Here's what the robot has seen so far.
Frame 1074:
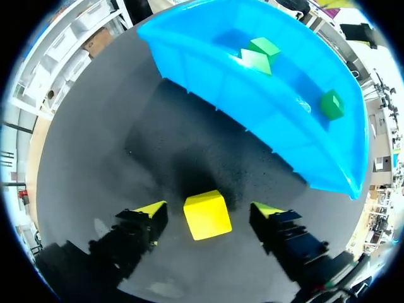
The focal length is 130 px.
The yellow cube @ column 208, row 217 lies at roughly 8.7 cm from the camera.
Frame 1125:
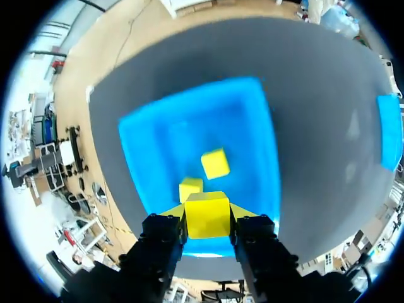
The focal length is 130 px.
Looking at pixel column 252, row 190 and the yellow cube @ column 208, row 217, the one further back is pixel column 252, row 190.
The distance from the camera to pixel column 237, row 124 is 18.6 cm.
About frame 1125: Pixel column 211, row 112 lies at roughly 18.8 cm from the camera.
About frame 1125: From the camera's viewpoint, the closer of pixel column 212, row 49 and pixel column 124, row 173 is pixel column 212, row 49.
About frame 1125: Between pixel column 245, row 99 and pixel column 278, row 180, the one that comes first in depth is pixel column 278, row 180.
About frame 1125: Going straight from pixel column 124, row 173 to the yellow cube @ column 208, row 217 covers 22.7 cm.
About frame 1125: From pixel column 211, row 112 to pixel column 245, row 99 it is 5.2 cm.
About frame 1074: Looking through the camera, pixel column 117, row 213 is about 11.2 cm away.
